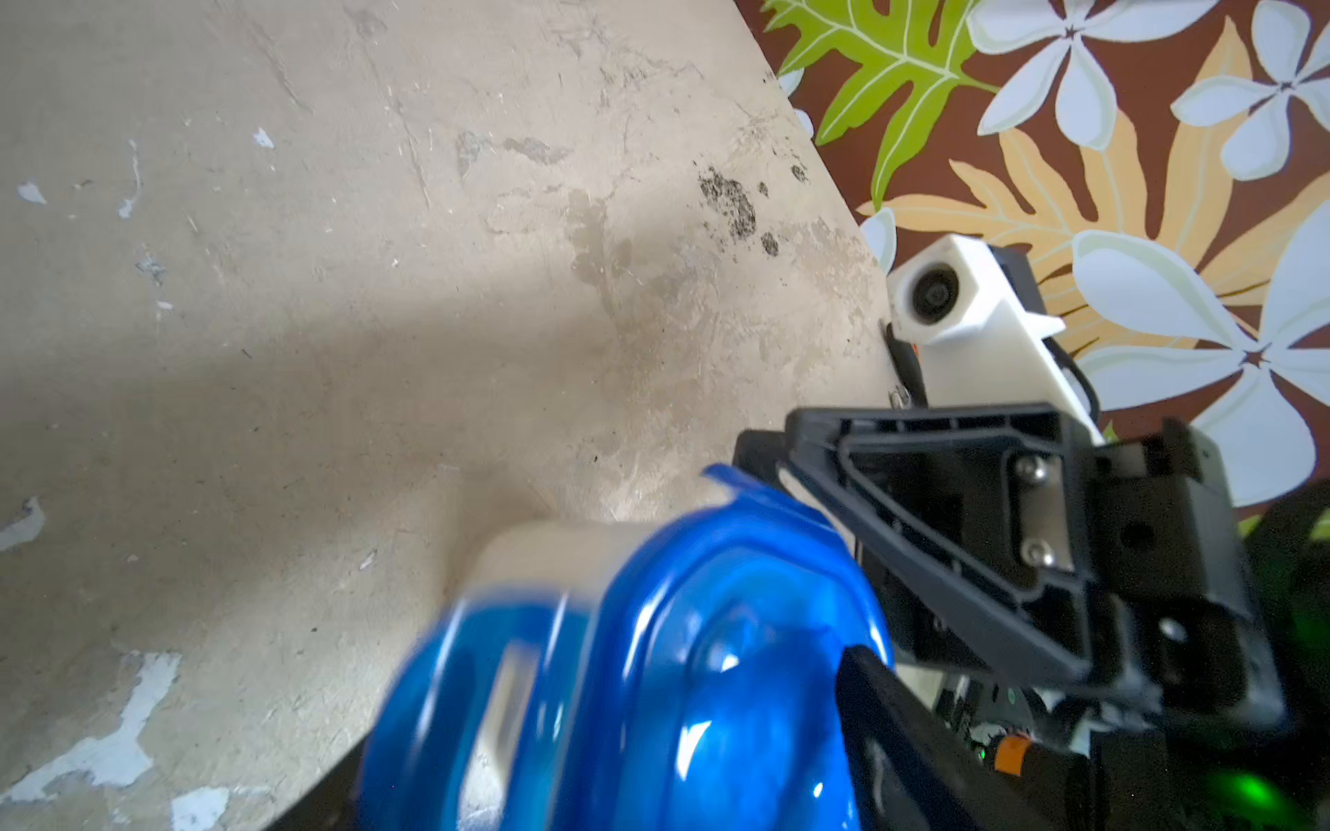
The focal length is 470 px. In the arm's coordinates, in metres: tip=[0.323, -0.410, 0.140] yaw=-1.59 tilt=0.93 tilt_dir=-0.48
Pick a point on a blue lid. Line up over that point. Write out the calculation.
Blue lid: at (684, 647)
Going straight down, the gripper lands at: (662, 674)
Error right in the image ≈ -0.006 m, after correcting for the viewing angle (in raw pixels, the point is right of the landing spot)
Error up in the image ≈ 0.007 m
Image right, in the arm's axes = (cos(yaw), sin(yaw)) = (cos(-1.59), sin(-1.59)) = (-0.019, -1.000)
Image up, in the arm's axes = (-sin(yaw), cos(yaw)) = (1.000, -0.019)
Move = error right × image right + error up × image up = -0.006 × (-0.019, -1.000) + 0.007 × (1.000, -0.019) = (0.007, 0.006) m
New position = tip + move = (0.323, -0.410) + (0.007, 0.006) = (0.330, -0.404) m
Distance to move = √(0.007² + 0.006²) = 0.009 m
Lined up to begin with (within 0.02 m)? 0.009 < 0.02, so yes
